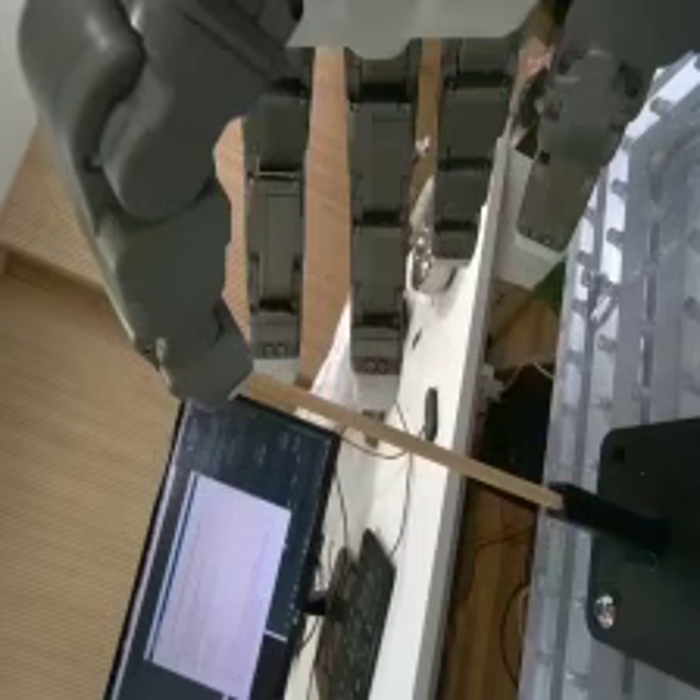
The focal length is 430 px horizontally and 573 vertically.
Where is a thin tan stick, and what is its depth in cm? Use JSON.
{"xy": [545, 498], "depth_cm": 16.7}
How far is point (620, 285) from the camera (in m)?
0.234
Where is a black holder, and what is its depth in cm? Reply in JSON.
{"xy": [645, 510], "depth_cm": 17.2}
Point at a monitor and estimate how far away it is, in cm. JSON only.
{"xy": [223, 582], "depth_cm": 82.5}
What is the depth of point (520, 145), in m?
1.984
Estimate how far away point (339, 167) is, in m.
2.962
